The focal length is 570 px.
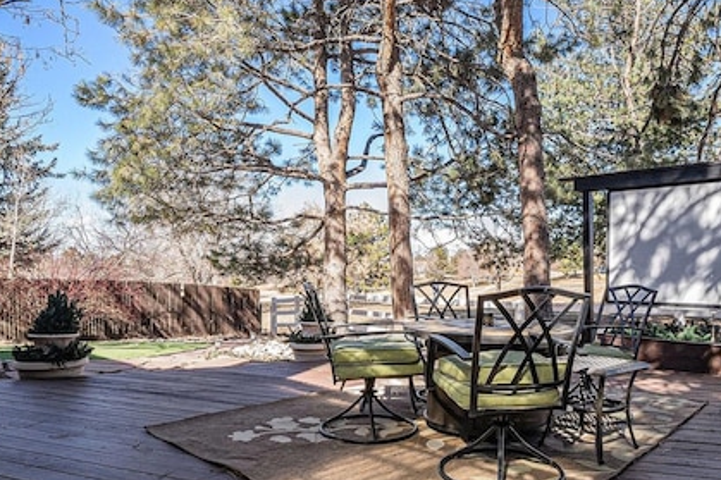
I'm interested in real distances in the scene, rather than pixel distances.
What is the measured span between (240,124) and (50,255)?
896 centimetres

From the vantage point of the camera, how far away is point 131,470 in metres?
2.83

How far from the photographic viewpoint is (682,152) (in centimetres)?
956

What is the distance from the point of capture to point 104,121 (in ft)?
29.3

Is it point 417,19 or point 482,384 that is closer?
point 482,384

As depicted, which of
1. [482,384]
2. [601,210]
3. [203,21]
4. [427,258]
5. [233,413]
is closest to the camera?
[482,384]

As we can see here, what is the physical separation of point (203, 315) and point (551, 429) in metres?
12.4

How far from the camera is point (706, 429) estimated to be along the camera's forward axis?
3354mm

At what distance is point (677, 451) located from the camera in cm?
290

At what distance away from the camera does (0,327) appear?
1213 cm

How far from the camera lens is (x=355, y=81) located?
356 inches

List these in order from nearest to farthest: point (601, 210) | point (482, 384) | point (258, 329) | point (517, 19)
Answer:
point (482, 384) < point (517, 19) < point (601, 210) < point (258, 329)

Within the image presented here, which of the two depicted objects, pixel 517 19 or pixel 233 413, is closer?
pixel 233 413

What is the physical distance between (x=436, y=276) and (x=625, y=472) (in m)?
10.1

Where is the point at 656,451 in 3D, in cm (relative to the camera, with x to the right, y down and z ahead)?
(160, 115, 292)

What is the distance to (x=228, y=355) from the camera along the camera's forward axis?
8.25 metres

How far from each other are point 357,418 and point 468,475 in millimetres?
1259

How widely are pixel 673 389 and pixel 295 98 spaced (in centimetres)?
680

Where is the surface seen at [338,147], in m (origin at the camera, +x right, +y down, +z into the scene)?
(-0.32, -1.42, 9.03)

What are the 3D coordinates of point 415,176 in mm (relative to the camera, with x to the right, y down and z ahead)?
(902, -1004, 9183)

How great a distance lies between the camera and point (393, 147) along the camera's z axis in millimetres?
7513

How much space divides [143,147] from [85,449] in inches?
204

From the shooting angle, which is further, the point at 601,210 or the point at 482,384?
the point at 601,210
